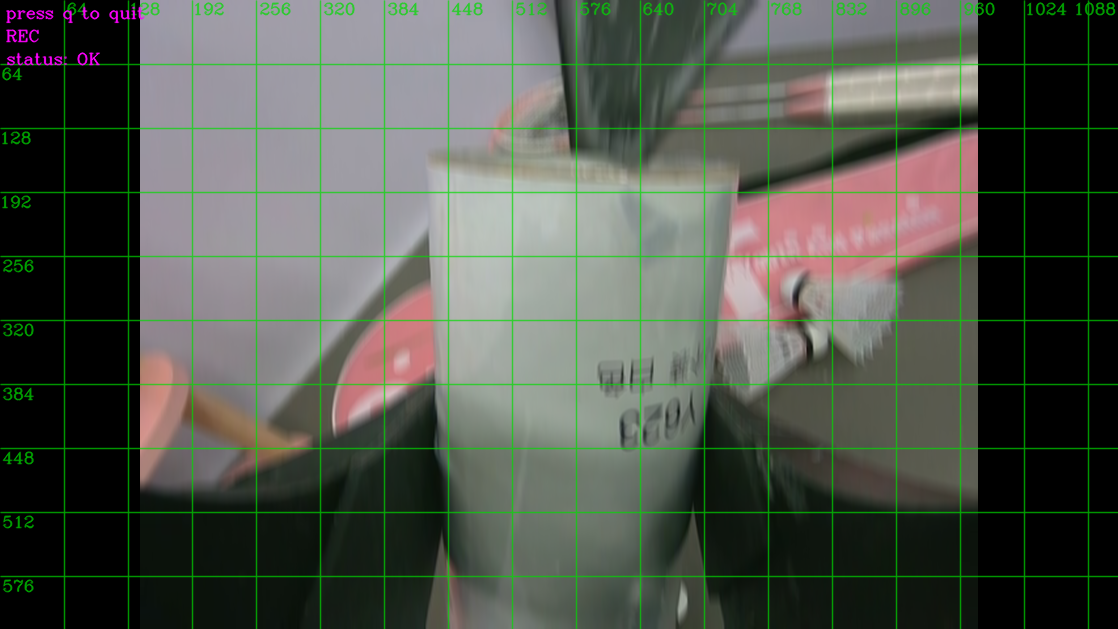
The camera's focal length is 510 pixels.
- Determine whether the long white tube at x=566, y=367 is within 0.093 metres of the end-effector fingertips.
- yep
